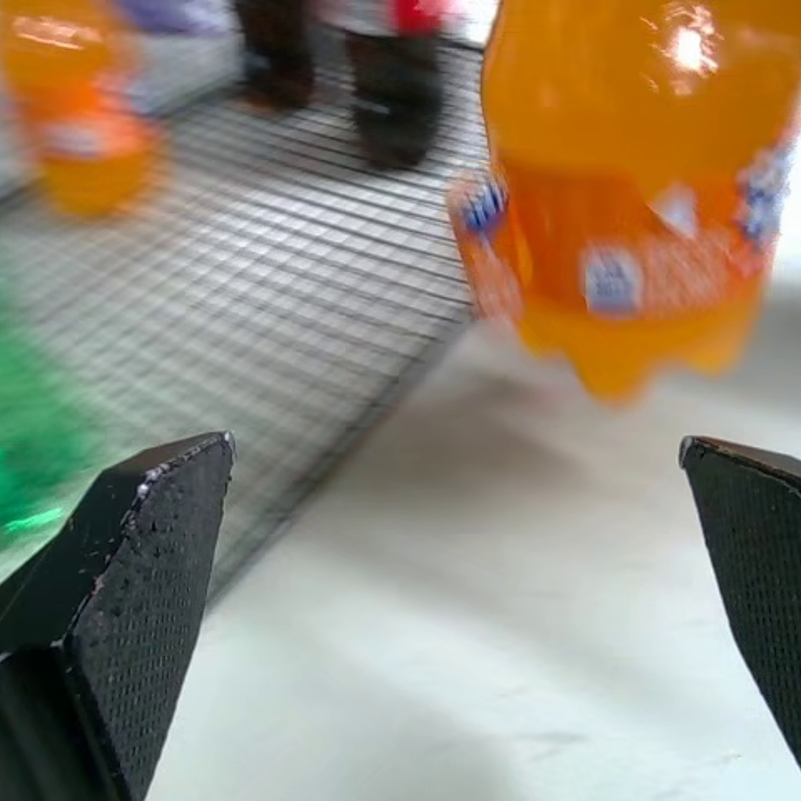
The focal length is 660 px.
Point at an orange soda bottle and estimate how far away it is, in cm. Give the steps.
Pixel: (616, 232)
Edge pixels: (491, 153), (778, 216)
Span in pixels = √((778 - 491)² + (216 - 153)²) = 294 px
Physical span ≈ 5.9 cm
Distance from the camera = focal length · physical span / span in pixels = 660 · 5.9 / 294 = 13.2 cm
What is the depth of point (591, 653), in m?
0.158
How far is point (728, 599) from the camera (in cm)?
9.2
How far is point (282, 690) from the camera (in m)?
0.161
